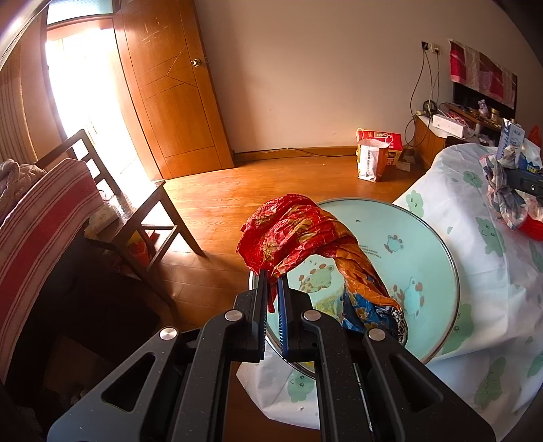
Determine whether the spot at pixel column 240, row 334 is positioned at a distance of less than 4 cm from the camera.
nope
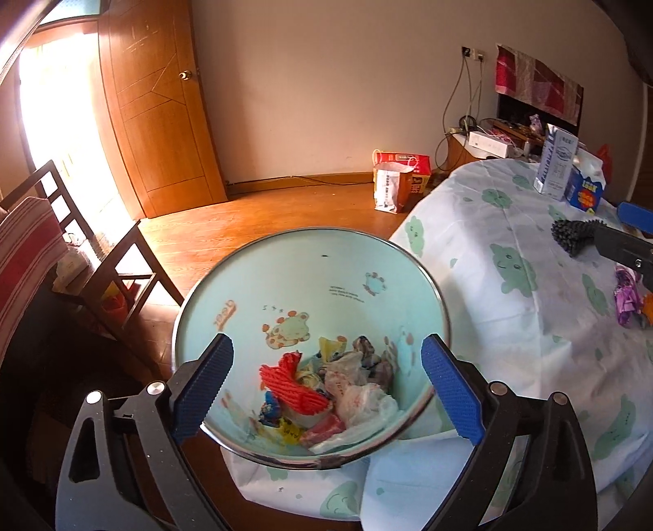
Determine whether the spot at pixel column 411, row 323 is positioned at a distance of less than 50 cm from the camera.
yep
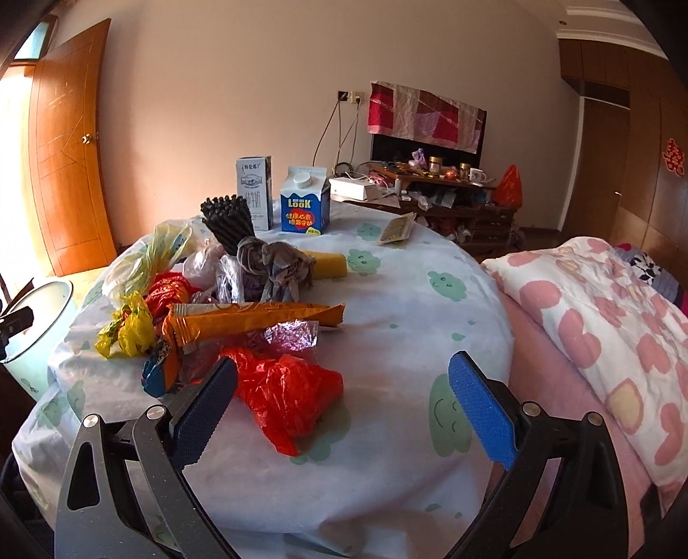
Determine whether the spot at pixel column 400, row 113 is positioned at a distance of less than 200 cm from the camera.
yep
